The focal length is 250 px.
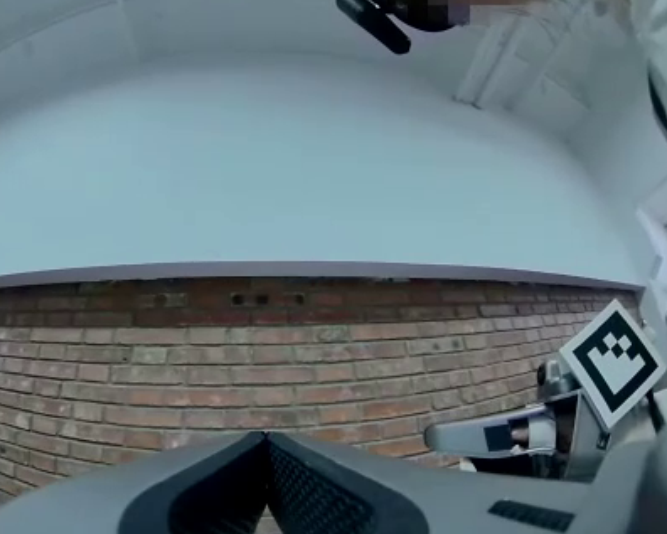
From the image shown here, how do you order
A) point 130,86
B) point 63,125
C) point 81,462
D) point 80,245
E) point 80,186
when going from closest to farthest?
point 81,462 < point 80,245 < point 80,186 < point 63,125 < point 130,86

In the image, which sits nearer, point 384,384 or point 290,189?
point 384,384

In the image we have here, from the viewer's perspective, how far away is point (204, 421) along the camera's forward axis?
0.547 m

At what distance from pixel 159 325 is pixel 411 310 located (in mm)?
858

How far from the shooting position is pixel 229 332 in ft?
2.282

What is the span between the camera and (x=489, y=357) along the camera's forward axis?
91.9 centimetres

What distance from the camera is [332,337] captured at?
77.9 cm

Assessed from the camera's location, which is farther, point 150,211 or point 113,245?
point 150,211

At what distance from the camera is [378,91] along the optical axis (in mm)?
1476

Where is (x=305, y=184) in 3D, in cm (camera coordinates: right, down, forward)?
(-9.1, -29.1, 88.6)

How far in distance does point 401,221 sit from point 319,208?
0.972 feet

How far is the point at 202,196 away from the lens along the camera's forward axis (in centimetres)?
75.4

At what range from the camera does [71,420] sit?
0.410m

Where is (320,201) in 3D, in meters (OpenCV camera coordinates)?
(-0.039, -0.222, 0.863)

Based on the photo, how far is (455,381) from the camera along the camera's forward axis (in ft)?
2.713

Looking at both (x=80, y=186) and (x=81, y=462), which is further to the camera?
(x=80, y=186)

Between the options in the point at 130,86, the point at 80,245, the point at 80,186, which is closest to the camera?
the point at 80,245

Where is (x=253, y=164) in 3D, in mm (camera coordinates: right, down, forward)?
(-278, -384, 881)

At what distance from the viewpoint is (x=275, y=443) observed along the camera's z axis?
0.085 meters

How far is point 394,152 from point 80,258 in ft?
4.226

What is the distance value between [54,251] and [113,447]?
657 millimetres

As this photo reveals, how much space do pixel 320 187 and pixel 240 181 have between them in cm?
28.0

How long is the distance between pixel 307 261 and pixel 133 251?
517 millimetres
